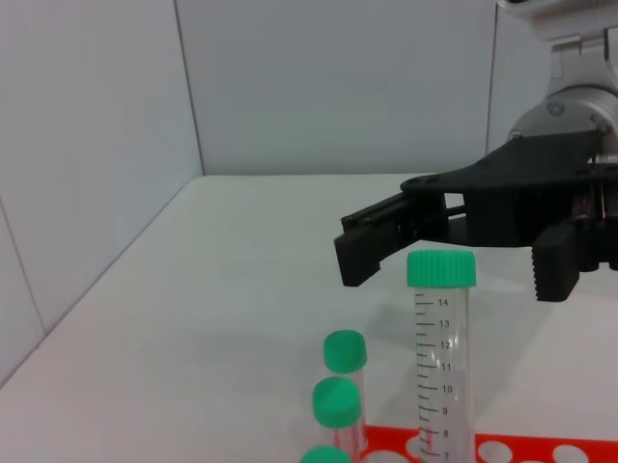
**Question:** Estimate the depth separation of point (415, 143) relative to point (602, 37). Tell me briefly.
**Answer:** The gap is 17.3 inches.

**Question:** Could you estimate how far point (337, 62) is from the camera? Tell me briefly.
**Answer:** Around 28.5 inches.

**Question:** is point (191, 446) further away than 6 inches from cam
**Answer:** yes

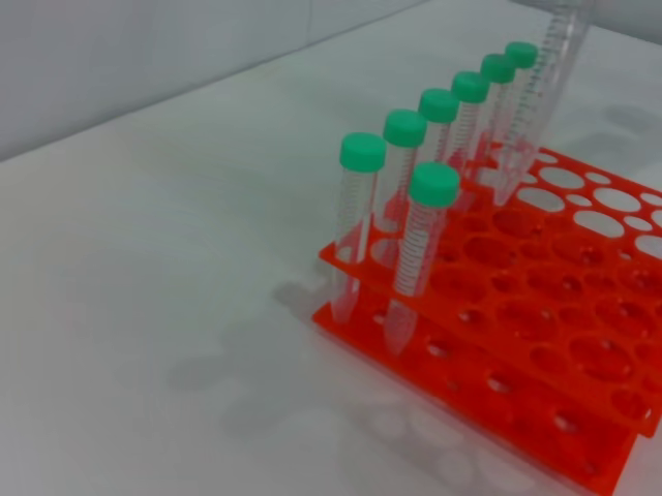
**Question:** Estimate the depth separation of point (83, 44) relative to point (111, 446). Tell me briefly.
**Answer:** The gap is 7.3 inches.

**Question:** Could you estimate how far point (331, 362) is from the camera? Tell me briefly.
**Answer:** Around 12.7 inches.

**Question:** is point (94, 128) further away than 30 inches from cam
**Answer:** no

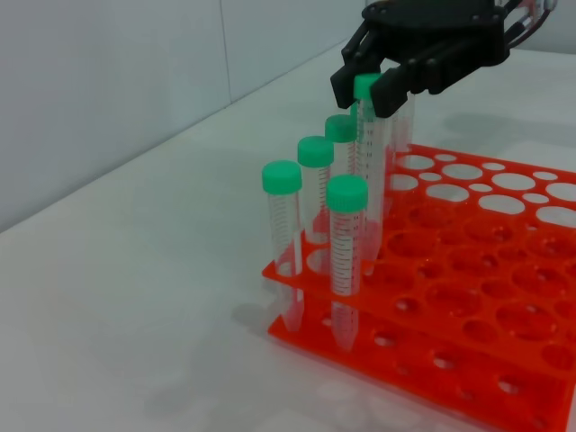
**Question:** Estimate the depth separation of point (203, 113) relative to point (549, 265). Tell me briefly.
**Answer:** The gap is 13.3 inches.

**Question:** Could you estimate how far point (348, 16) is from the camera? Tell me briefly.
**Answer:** Around 35.0 inches.

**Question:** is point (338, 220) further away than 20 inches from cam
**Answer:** no

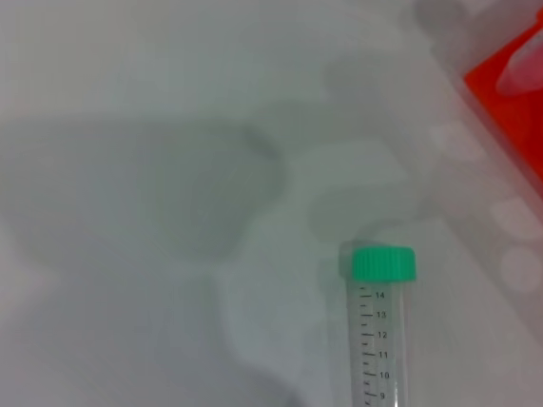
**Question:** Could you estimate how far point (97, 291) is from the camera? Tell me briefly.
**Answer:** Around 7.0 inches.

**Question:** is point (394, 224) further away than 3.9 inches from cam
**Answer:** yes

